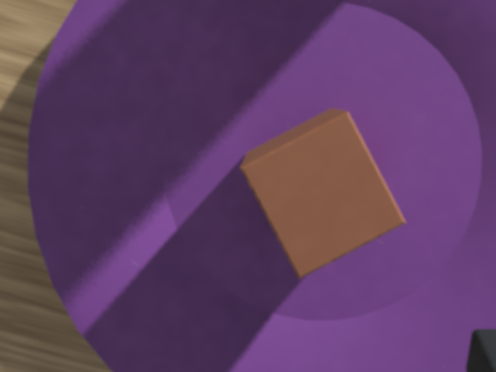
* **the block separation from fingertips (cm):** 6.0
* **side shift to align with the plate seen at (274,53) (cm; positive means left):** -1.1
